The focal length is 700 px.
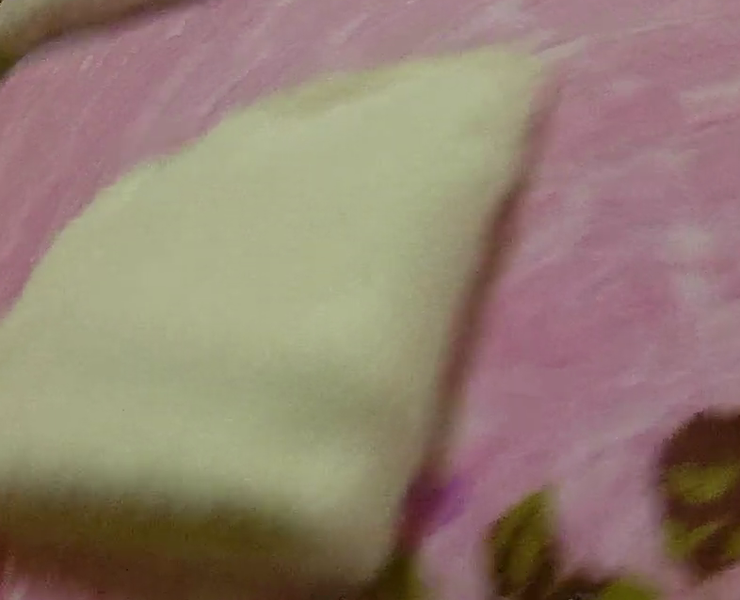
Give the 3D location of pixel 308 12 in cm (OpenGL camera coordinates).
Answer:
(-7.0, 30.7, -70.2)

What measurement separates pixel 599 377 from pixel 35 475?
0.661 ft

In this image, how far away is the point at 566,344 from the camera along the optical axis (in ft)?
0.812

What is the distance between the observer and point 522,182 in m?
0.333

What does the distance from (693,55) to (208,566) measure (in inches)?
15.41

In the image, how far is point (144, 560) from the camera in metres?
0.248

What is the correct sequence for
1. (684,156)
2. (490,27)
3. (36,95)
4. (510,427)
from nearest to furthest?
(510,427)
(684,156)
(490,27)
(36,95)

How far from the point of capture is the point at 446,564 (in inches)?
7.95

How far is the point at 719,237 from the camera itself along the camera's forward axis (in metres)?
0.260

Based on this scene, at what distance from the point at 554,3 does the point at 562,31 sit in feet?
0.202

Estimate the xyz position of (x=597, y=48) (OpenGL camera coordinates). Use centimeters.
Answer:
(14.4, 17.3, -43.1)

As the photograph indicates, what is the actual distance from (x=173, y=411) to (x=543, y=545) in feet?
0.402

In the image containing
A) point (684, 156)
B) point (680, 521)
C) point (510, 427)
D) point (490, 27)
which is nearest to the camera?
point (680, 521)

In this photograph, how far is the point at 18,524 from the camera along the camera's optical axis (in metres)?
0.263

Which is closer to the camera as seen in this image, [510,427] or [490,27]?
[510,427]

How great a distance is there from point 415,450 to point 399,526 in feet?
0.084

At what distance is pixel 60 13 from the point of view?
3.381 ft

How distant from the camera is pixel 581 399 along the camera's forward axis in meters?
0.227

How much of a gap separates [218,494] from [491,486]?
0.281ft

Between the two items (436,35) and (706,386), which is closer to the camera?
(706,386)

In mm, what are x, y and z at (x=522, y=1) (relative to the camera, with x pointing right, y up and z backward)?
(116, 252, -538)

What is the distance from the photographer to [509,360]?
0.251 m

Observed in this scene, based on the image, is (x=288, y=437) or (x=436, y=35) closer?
(x=288, y=437)
